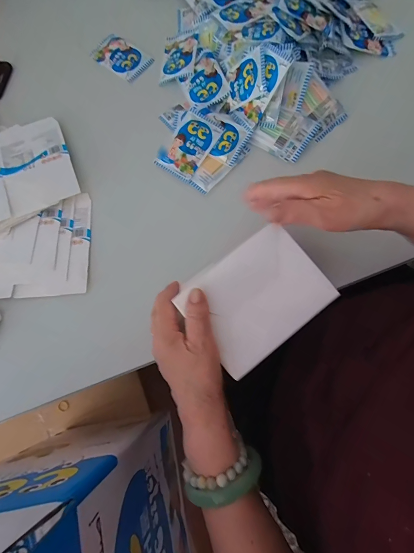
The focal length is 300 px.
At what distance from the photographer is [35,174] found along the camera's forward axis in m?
0.452

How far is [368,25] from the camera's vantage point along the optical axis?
476mm

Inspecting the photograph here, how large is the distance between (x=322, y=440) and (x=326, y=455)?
1.5cm

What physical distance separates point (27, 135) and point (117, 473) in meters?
0.495

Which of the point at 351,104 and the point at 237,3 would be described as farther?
the point at 351,104

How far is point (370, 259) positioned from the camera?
0.426 meters

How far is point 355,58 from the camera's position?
476 mm

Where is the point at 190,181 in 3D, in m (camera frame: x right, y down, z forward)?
(-0.024, -0.141, 0.445)

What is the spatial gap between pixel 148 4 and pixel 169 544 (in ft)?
2.882

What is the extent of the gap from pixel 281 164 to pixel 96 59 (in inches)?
14.62

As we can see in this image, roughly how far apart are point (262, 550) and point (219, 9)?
26.19 inches

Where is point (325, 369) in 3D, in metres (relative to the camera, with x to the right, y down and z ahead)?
(0.124, 0.098, 0.314)

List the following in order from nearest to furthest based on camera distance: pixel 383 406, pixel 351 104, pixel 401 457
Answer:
pixel 401 457 < pixel 383 406 < pixel 351 104

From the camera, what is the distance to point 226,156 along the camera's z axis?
44.4cm

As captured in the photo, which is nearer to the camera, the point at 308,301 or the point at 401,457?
the point at 401,457

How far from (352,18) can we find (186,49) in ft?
0.879

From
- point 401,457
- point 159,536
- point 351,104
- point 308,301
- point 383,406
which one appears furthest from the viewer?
point 351,104

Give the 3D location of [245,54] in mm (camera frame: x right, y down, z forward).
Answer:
(57, -327, 440)

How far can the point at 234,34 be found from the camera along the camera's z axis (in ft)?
1.428

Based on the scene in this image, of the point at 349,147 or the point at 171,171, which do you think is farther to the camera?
the point at 349,147

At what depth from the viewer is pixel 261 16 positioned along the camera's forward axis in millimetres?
439

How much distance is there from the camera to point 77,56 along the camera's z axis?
523 millimetres

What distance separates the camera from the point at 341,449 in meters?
0.244
